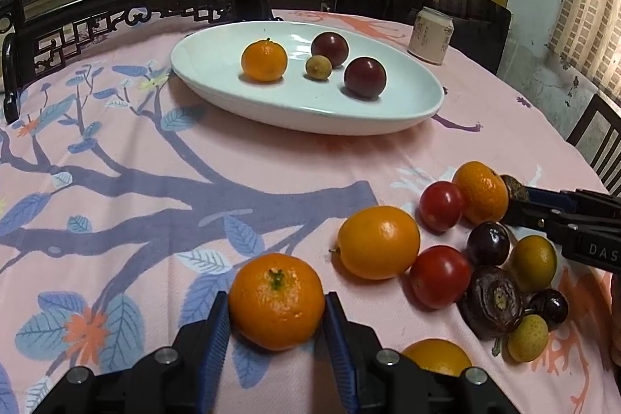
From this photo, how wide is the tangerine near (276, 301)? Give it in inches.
Roughly 1.4 inches.

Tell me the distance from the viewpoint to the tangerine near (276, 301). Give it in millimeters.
Roughly 106 millimeters.

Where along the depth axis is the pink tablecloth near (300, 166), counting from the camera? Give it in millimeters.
Roughly 191 millimeters.

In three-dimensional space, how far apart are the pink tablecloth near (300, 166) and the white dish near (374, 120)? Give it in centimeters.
Roughly 5.6 centimeters.

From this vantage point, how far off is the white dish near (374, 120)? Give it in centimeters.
Roughly 17.2 centimeters.

